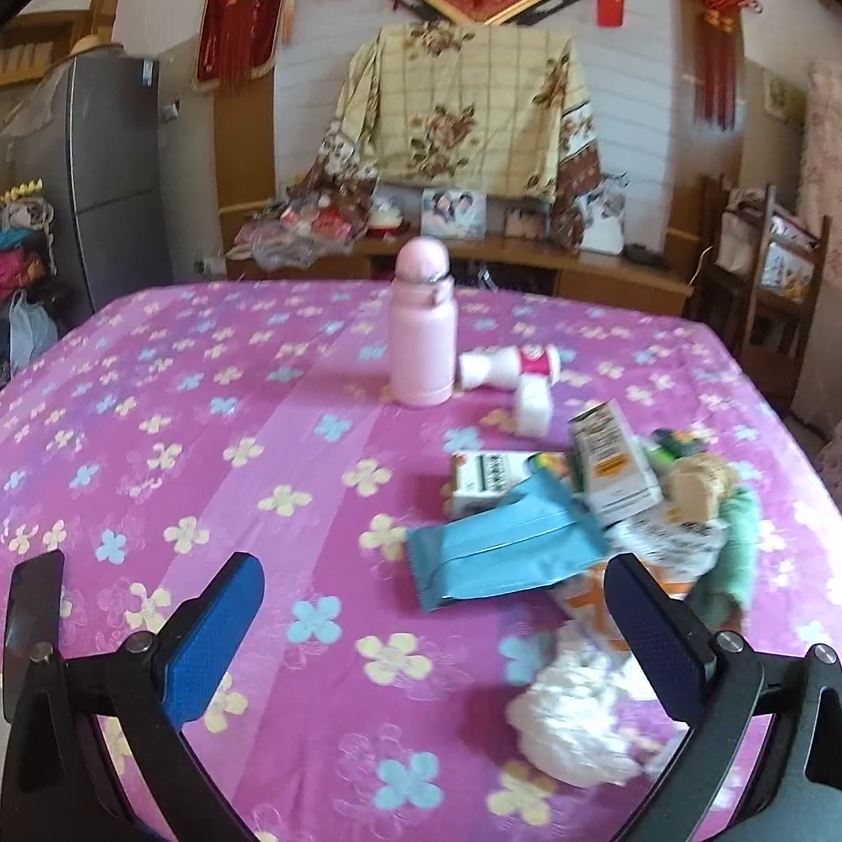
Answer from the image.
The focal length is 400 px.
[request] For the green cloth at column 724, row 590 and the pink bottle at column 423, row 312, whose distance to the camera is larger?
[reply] the pink bottle
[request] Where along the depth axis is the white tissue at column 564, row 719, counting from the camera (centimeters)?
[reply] about 15.5 centimeters
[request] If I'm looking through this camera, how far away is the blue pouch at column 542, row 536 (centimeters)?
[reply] about 24.2 centimeters
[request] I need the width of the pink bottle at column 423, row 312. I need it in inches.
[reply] about 2.5 inches
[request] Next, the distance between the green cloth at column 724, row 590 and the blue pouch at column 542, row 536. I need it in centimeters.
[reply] about 13.5 centimeters
